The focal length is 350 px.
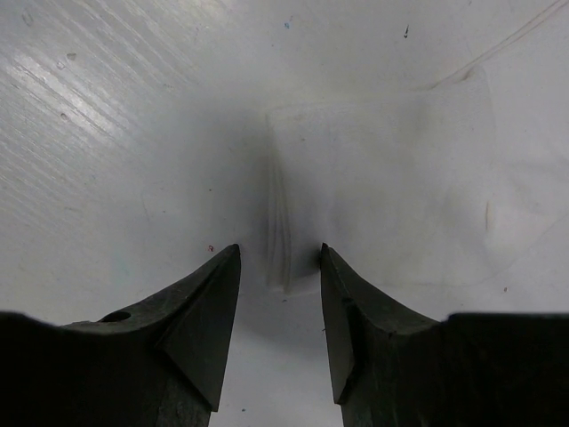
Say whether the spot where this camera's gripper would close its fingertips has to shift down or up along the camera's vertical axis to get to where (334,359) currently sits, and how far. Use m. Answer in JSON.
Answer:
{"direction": "down", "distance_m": 0.026}

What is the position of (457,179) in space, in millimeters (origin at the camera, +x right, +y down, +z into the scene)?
(78, -15, 163)

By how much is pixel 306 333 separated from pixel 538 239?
13.5 cm

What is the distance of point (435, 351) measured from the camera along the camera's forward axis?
0.039m

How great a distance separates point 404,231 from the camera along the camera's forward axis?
0.550 feet

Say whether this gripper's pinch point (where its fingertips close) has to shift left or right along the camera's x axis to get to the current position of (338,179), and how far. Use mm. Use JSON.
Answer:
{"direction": "right", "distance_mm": 25}

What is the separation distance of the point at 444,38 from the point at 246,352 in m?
0.167

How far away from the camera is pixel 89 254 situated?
0.458 ft

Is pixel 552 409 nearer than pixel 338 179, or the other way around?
pixel 552 409

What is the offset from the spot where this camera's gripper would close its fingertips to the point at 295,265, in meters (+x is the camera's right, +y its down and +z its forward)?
(0.007, 0.006, 0.012)

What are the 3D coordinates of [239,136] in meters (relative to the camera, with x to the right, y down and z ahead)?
(-0.020, -0.029, 0.135)

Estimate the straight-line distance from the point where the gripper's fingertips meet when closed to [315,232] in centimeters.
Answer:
2.0

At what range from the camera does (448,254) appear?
0.179 m

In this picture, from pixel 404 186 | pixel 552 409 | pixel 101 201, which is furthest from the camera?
pixel 404 186

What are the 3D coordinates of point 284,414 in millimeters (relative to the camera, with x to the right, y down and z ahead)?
(-4, 114, 196)

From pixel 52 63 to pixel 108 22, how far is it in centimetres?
2.3

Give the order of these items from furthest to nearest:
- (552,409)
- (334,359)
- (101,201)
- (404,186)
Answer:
(404,186) → (101,201) → (334,359) → (552,409)

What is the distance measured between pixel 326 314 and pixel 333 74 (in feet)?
0.295

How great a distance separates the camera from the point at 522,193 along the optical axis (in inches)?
6.87

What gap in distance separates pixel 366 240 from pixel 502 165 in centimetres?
7.5

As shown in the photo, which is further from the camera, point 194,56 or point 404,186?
point 404,186

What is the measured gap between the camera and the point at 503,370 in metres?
0.032

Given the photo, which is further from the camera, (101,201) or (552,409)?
(101,201)

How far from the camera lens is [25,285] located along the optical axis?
0.138 metres

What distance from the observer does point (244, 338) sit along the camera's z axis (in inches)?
6.72

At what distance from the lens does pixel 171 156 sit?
0.435 ft
